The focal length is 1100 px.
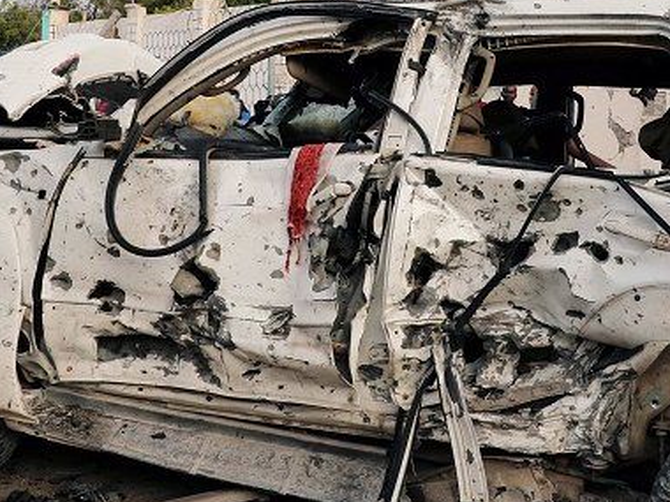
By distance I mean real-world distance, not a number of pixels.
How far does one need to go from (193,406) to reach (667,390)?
1.62 metres

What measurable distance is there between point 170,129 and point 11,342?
0.95 m

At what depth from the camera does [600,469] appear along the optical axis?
10.2 ft

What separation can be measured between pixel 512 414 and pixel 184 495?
1646 mm

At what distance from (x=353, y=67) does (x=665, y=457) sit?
190 centimetres

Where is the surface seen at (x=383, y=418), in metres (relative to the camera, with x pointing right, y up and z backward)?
(0.15, -0.50, -3.31)

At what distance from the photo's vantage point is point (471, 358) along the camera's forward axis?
3.24 metres

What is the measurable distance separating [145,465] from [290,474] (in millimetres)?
1223

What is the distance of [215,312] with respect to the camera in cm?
363

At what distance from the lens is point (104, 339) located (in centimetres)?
397

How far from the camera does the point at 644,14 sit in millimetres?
3116

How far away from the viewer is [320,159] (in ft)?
11.3

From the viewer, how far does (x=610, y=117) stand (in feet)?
30.4

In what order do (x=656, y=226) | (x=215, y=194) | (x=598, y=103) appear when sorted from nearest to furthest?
1. (x=656, y=226)
2. (x=215, y=194)
3. (x=598, y=103)

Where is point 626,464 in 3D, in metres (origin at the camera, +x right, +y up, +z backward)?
(0.84, -0.62, -3.13)

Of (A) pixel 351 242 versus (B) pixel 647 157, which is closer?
(A) pixel 351 242

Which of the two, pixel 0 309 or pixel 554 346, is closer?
pixel 554 346

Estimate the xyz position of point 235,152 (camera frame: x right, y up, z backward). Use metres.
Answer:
(-0.33, 0.33, -3.78)

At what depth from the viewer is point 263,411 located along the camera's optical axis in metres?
3.63

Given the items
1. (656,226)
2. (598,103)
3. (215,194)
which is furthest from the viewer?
(598,103)

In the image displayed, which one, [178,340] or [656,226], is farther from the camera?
[178,340]

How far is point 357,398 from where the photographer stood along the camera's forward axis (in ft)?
10.9

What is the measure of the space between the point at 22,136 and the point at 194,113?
2.28ft
